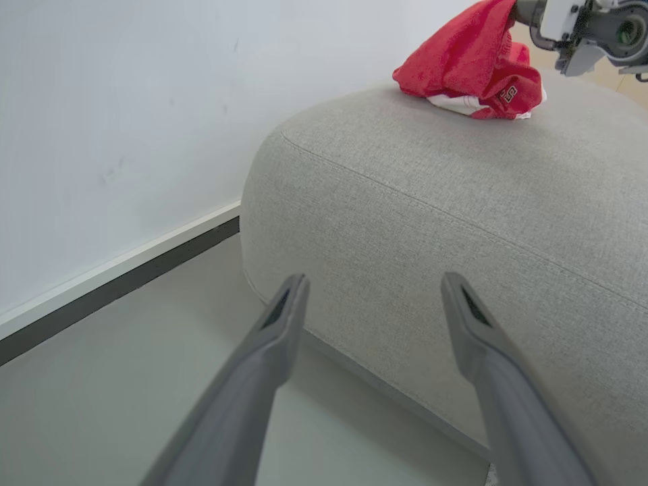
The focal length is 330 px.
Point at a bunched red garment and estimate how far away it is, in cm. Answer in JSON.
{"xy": [474, 67], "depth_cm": 33.5}
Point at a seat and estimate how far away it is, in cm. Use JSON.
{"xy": [511, 243], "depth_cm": 27.4}
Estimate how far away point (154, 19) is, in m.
0.399
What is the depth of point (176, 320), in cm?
52.5
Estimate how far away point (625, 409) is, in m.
0.254
